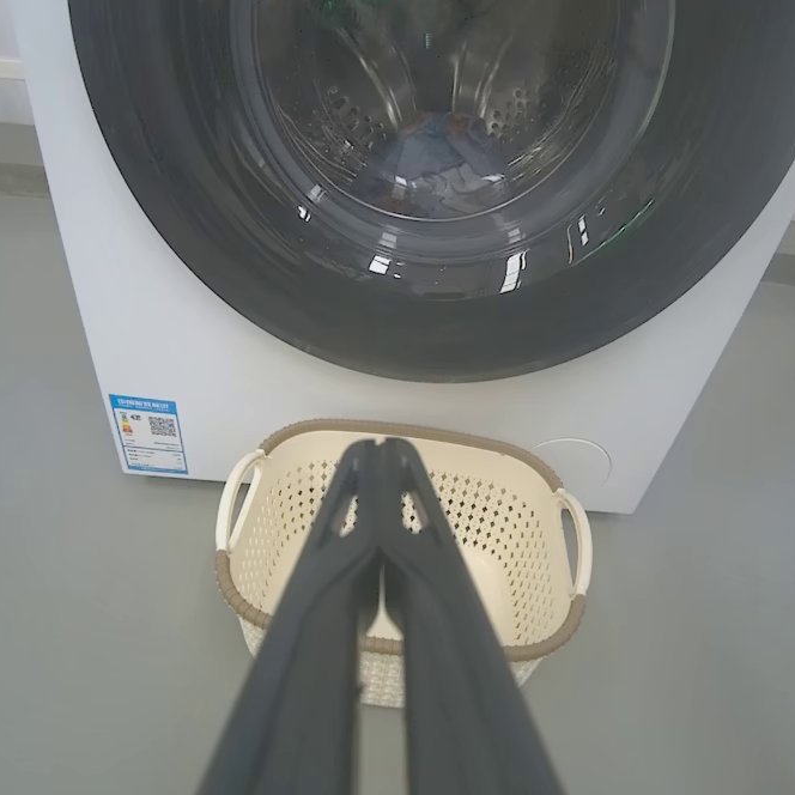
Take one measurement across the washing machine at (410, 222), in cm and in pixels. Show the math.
True size ≈ 56.5 cm
Edge pixels: (59, 222), (786, 222)
Size in the image = 786 − 59 = 727 px
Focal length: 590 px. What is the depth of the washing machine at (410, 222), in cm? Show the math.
Distance = focal length × true size ÷ size in the image = 590 × 56.5 ÷ 727 = 45.9 cm
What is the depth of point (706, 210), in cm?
39.4
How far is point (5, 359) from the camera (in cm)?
75.6
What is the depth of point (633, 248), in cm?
41.8
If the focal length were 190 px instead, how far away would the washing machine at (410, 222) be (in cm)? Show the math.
Distance = focal length × true size ÷ size in the image = 190 × 56.5 ÷ 727 = 14.8 cm
